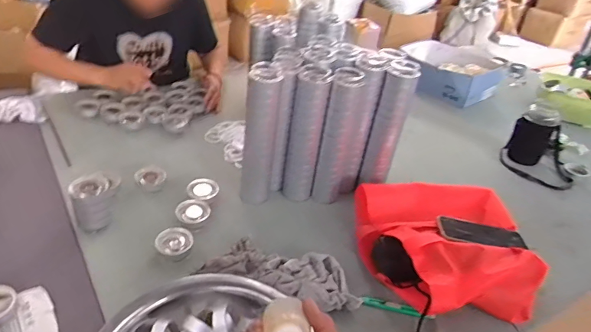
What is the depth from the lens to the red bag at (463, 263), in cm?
79.7
